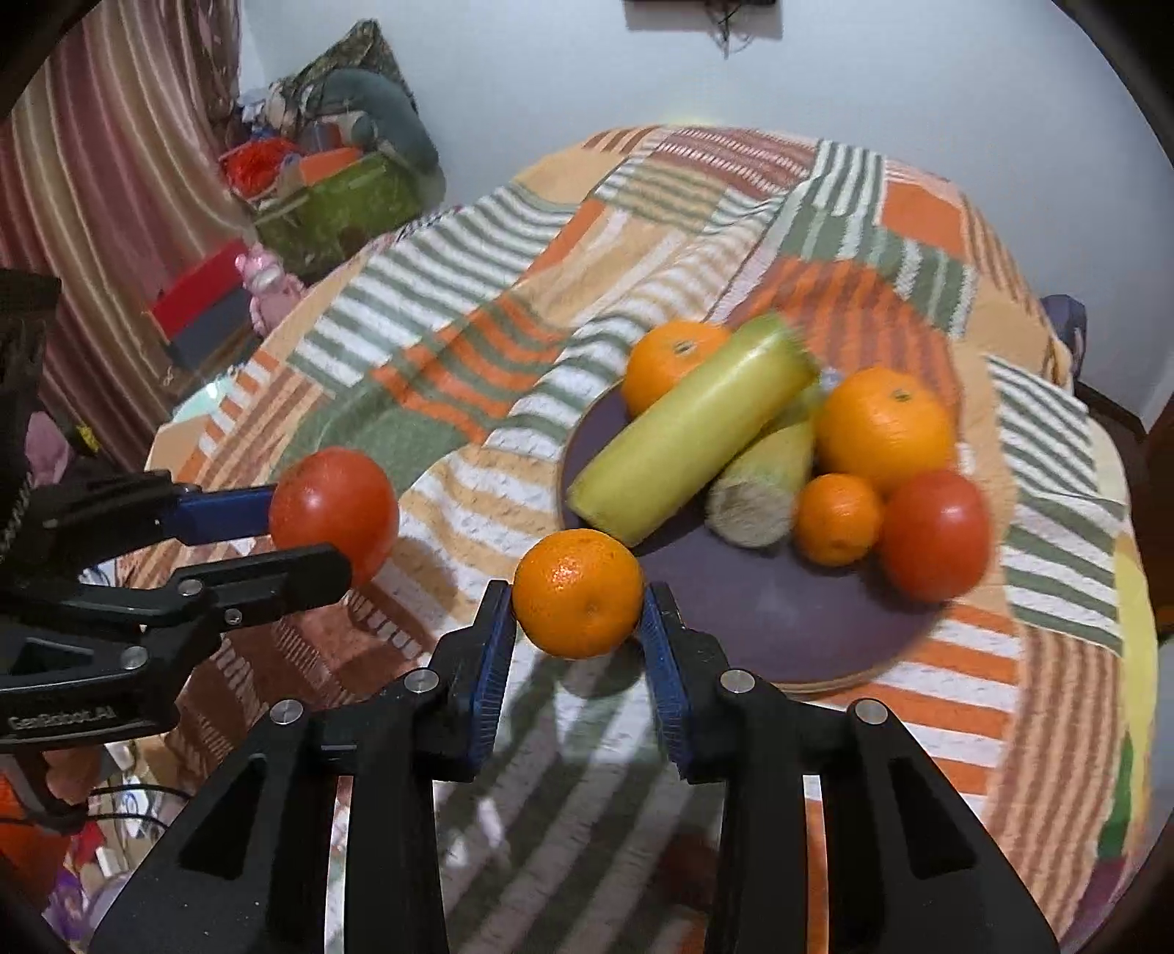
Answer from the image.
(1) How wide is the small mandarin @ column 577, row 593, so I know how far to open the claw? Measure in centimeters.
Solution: Maybe 3.3 cm.
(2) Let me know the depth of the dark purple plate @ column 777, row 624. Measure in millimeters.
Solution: That's 154 mm.
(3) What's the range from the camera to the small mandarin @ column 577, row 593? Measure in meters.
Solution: Maybe 0.103 m.
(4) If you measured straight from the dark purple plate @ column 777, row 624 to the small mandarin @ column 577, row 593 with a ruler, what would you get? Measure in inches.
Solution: Estimated: 3.7 in.
